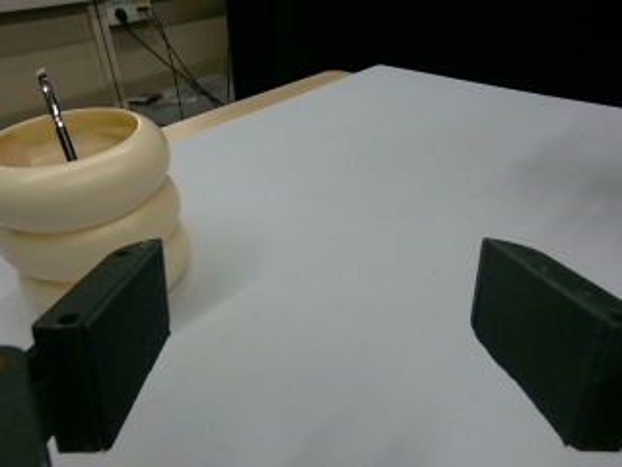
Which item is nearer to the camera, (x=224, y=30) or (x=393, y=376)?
(x=393, y=376)

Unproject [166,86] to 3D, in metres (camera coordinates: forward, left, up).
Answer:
(1.728, 0.606, 0.614)

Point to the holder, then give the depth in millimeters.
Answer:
(74,205), 191 millimeters

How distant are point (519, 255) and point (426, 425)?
0.154m

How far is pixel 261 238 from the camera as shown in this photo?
0.339m

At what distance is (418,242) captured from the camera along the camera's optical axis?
1.114 feet

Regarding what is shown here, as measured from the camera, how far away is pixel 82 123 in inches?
9.89

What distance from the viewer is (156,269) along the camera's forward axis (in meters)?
0.091

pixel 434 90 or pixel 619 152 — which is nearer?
pixel 619 152

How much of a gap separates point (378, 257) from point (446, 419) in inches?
5.17

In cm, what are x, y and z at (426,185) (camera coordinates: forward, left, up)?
(41.2, -11.0, 4.6)

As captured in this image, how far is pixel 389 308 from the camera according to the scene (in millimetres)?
279

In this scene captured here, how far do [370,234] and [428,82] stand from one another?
0.406m

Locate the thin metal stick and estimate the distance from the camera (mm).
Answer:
(57, 115), 233 mm

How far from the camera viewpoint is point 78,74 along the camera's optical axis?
57.23 inches

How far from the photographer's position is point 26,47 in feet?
4.278

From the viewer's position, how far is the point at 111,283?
77 mm

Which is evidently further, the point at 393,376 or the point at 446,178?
the point at 446,178

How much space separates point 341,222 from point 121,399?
0.295 m
